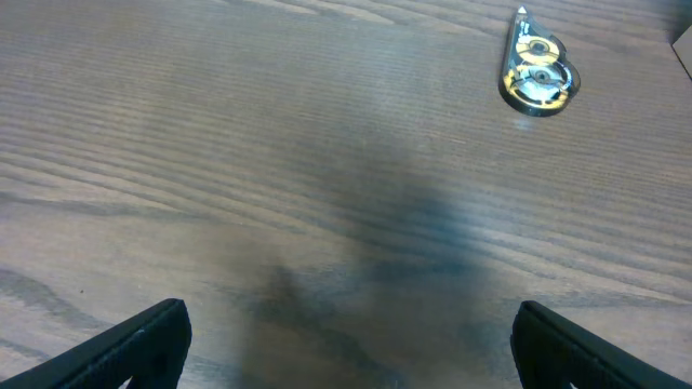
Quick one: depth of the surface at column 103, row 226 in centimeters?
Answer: about 19.1 centimeters
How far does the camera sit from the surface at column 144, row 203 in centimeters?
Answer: about 19.8 centimeters
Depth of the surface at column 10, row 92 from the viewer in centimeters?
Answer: about 23.7 centimeters
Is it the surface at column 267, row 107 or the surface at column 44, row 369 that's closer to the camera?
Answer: the surface at column 44, row 369
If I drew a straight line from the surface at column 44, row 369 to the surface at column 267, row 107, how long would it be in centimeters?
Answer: about 19.2 centimeters
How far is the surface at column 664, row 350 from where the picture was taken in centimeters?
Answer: about 16.2 centimeters
